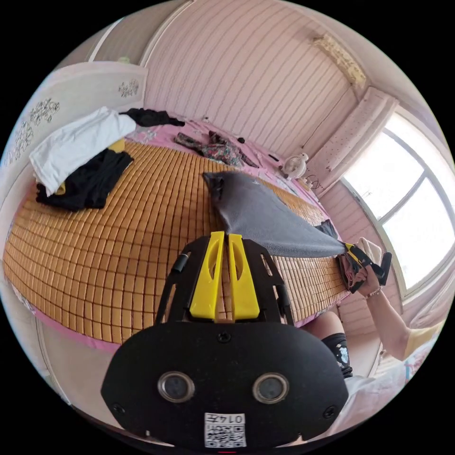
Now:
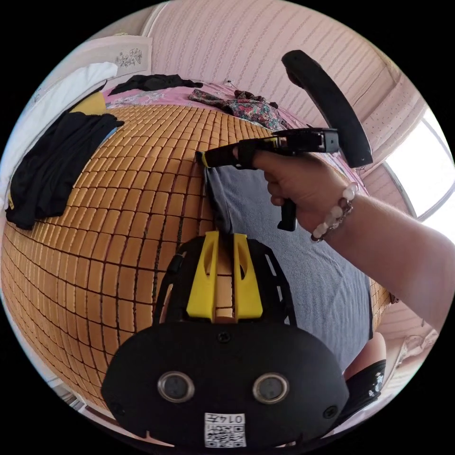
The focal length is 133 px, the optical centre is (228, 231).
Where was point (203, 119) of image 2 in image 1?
[184, 161]
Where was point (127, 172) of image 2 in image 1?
[144, 193]
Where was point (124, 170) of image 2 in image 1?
[142, 191]
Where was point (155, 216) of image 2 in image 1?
[161, 215]
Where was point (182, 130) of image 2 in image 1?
[171, 169]
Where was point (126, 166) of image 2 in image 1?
[143, 189]
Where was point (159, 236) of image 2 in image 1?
[163, 223]
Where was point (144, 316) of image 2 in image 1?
[154, 254]
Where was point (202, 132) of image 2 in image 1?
[183, 172]
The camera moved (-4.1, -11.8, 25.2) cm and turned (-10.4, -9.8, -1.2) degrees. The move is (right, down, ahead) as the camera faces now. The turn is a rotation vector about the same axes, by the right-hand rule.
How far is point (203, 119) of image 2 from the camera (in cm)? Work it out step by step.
Same point in image 1: (184, 161)
Lens distortion: too large to triangulate
Depth ≈ 37.9 cm
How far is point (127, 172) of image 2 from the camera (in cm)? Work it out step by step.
Same point in image 1: (144, 193)
Lens distortion: too large to triangulate
Depth ≈ 20.9 cm
